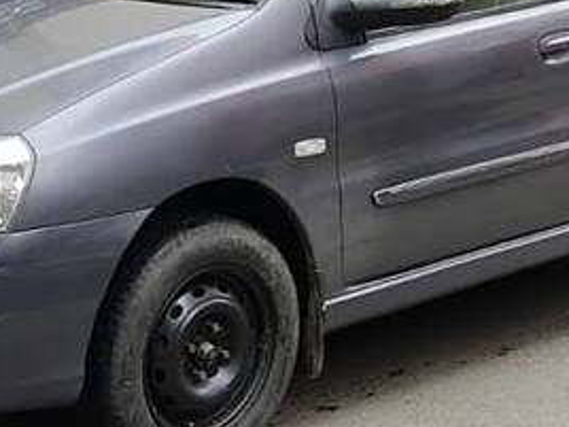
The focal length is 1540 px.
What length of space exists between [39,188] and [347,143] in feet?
3.27

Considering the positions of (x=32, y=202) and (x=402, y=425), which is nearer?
(x=32, y=202)

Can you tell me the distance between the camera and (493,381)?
15.8 feet

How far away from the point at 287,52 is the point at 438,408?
3.92ft

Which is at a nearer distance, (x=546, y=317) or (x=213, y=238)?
(x=213, y=238)

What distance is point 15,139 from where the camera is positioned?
3542 mm

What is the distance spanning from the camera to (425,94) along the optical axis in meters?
4.39

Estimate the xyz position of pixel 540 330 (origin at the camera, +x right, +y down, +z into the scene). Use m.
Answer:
(0.88, 0.40, 5.33)

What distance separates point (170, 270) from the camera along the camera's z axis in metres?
3.78

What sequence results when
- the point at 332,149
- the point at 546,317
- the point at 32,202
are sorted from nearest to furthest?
the point at 32,202, the point at 332,149, the point at 546,317

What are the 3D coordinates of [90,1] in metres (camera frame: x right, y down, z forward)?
(-0.53, -0.58, 4.21)

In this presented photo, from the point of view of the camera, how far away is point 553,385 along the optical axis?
4788 mm

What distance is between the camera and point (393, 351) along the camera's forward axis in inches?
200

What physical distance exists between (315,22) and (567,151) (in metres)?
1.15

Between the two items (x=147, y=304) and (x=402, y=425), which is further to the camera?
(x=402, y=425)

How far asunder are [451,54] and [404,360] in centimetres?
107

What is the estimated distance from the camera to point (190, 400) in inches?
155

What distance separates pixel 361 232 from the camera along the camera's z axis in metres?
4.27

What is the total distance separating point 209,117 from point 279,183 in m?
0.29

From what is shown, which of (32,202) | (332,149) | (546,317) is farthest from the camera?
(546,317)

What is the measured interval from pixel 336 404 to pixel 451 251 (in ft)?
1.86

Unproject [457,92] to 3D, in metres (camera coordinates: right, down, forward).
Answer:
(0.50, -0.35, 4.48)

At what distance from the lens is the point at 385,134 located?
14.1 feet
